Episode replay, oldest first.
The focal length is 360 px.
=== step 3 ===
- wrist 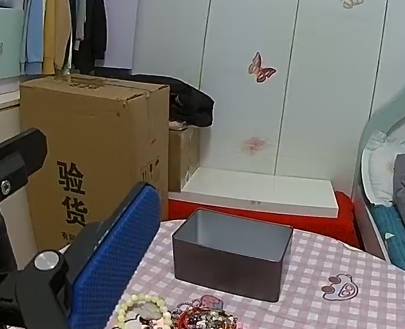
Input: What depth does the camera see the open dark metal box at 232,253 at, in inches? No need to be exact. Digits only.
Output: 17
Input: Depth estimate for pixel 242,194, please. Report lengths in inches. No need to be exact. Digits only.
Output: 58
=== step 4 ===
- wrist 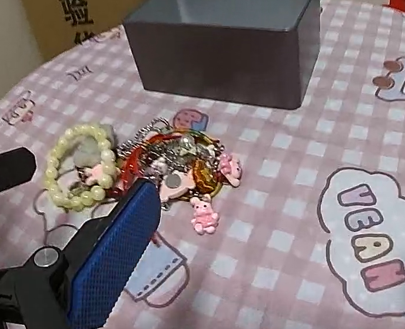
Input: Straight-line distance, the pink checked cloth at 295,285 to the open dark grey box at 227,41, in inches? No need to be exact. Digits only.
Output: 6
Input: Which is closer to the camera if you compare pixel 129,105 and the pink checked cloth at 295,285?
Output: pink checked cloth at 295,285
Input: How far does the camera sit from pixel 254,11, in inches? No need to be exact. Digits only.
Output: 9
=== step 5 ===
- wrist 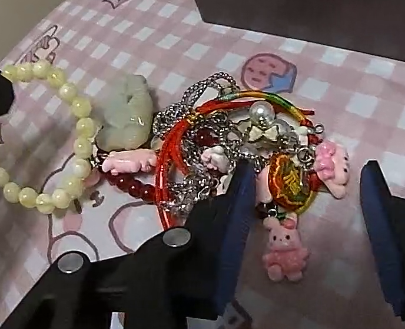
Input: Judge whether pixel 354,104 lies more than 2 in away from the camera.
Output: Yes
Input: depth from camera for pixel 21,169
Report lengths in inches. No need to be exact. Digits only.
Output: 8
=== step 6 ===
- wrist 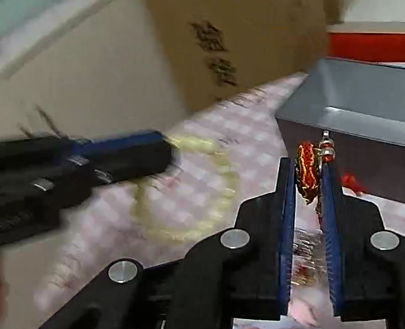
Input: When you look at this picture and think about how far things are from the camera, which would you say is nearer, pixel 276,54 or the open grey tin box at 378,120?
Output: open grey tin box at 378,120
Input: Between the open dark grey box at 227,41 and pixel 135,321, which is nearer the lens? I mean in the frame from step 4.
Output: pixel 135,321
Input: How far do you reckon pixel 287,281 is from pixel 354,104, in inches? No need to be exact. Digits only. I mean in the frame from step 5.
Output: 3
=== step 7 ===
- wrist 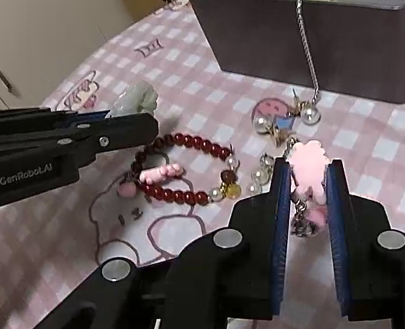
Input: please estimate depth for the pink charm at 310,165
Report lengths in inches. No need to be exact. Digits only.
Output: 5
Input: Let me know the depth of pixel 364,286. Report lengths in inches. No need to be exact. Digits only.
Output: 3
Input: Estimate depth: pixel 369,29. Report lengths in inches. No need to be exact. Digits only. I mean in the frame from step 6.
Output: 42
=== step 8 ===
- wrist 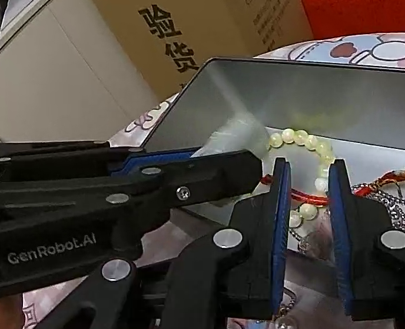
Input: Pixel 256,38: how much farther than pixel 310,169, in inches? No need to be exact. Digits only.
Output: 23
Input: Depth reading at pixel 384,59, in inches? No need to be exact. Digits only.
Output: 9
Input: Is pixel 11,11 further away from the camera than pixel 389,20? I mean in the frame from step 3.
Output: No
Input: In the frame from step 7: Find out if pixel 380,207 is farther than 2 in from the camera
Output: Yes
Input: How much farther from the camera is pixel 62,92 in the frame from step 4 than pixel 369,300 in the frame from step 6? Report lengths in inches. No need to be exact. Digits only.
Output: 11
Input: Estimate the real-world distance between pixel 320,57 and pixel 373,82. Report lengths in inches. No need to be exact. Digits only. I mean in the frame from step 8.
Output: 5
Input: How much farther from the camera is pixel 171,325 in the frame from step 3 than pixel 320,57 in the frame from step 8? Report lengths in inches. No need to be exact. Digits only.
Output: 5
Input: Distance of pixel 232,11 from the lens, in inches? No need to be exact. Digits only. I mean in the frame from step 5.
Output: 7
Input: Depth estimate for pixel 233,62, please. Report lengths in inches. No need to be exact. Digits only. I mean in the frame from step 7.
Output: 10
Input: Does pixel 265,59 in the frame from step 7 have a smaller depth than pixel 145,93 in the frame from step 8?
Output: Yes
